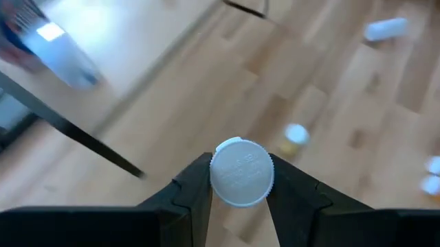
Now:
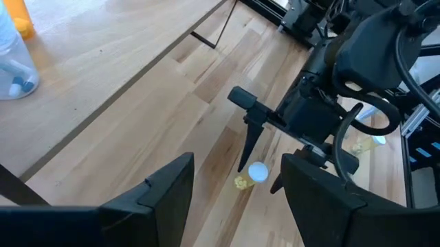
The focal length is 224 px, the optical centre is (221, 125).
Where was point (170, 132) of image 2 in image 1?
[219, 105]
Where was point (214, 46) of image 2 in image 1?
[264, 15]
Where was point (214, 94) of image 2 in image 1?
[263, 64]
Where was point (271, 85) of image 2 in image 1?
[331, 44]
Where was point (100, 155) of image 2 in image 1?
[164, 128]
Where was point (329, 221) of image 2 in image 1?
on the gripper
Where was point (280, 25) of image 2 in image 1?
out of view
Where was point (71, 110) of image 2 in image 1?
[118, 91]
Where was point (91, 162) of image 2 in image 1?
[158, 133]
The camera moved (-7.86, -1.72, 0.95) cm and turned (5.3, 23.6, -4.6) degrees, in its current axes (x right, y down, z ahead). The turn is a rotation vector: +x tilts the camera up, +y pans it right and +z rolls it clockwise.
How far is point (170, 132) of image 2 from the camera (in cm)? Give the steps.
Same point in image 1: (219, 105)
Lens distortion: small
With the camera's turn undone = (219, 105) rotated by (-5.3, -23.6, 4.6) degrees = (122, 121)
Disparity in x = 122 - 170 = -48 px
Pixels from centre = 122 - 221 = -99 px
Depth = (focal length * move right - pixels from centre * move ahead) / disparity = (224 * (-7.86) - (-99) * 0.95) / (-48) = (-1760.64 - (-94.05)) / (-48) = -1666.59 / (-48) = 34.7 cm
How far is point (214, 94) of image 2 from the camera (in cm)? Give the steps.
Same point in image 1: (263, 64)
Lens distortion: small
With the camera's turn undone = (263, 64) rotated by (-5.3, -23.6, 4.6) degrees = (173, 86)
Disparity in x = 173 - 214 = -41 px
Pixels from centre = 173 - 221 = -48 px
Depth = (focal length * move right - pixels from centre * move ahead) / disparity = (224 * (-7.86) - (-48) * 0.95) / (-41) = (-1760.64 - (-45.6)) / (-41) = -1715.04 / (-41) = 41.8 cm
